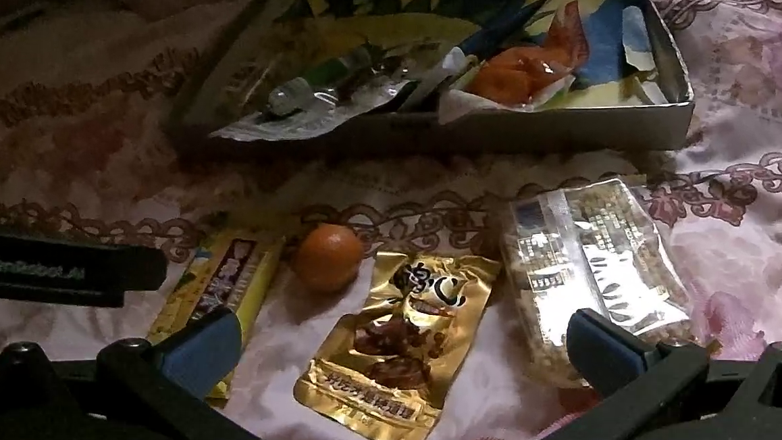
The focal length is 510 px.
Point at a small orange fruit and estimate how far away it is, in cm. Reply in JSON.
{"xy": [329, 257], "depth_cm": 23.8}
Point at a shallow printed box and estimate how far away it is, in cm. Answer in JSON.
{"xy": [601, 128], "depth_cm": 26.9}
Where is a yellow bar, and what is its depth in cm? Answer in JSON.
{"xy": [226, 286], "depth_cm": 24.0}
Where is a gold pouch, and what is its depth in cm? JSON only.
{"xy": [398, 354], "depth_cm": 21.2}
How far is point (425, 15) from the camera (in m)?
0.435
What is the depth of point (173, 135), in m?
0.333
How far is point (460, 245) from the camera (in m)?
0.254
